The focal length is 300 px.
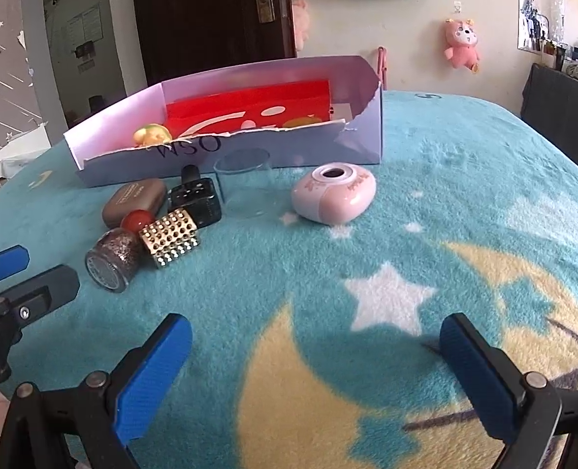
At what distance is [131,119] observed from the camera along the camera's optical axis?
353mm

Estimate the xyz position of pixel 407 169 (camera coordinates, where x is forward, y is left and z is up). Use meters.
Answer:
(0.220, -0.093, 0.052)

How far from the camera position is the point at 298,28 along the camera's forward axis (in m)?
1.031

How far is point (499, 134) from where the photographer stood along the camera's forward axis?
0.884ft

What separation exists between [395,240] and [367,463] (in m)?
0.114

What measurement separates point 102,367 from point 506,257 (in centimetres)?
21.3

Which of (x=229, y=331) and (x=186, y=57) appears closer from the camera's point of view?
(x=229, y=331)

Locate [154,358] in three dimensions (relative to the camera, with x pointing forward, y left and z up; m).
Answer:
(0.083, 0.043, -0.039)

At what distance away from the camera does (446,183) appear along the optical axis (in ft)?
0.646

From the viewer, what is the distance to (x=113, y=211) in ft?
0.646

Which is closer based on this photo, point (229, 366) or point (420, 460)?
point (420, 460)

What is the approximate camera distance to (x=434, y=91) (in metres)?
1.146

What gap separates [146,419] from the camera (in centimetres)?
7.1

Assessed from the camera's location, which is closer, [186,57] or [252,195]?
[252,195]

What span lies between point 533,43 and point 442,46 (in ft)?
1.669

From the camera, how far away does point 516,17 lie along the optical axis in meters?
0.803

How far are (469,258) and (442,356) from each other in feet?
0.201

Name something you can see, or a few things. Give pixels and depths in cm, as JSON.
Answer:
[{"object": "teal blanket", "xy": [462, 233], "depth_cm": 15.4}]
